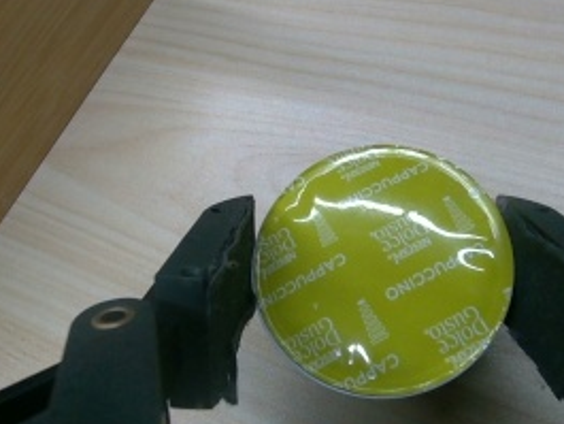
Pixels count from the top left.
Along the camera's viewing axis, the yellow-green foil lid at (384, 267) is 7.8cm out.
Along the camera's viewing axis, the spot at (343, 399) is 11.6cm out.
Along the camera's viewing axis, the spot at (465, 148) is 13.7cm out.
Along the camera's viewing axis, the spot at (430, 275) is 7.6cm out.
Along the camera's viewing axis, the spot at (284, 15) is 18.1cm out.
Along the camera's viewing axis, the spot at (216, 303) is 7.3cm out.
